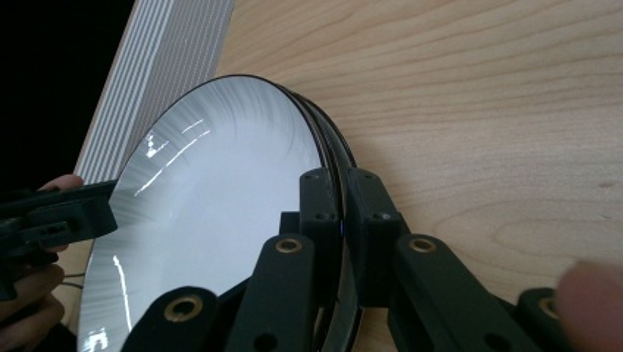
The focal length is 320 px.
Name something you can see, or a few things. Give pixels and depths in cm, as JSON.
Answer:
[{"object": "plate", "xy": [213, 191], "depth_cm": 19.8}]

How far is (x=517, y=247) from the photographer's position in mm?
109

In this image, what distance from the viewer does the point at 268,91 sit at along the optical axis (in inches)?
6.62

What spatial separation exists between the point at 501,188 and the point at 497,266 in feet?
0.093

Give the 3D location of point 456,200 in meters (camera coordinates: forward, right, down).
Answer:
(0.126, 0.058, 0.009)

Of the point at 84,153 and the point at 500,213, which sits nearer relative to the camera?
the point at 500,213

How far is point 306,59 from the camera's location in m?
0.210

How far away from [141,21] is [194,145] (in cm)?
39.5

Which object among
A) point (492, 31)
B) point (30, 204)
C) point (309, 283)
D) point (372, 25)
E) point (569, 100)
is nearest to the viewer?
point (309, 283)

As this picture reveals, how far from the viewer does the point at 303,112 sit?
133mm

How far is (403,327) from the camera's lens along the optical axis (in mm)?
71

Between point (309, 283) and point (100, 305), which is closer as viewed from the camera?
point (309, 283)

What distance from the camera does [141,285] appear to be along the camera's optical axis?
20.7cm

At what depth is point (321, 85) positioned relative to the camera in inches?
7.62

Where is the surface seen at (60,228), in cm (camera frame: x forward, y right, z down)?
(18.0, -14.2, 2.9)

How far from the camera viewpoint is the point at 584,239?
99 millimetres

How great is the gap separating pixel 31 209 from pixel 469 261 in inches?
10.47
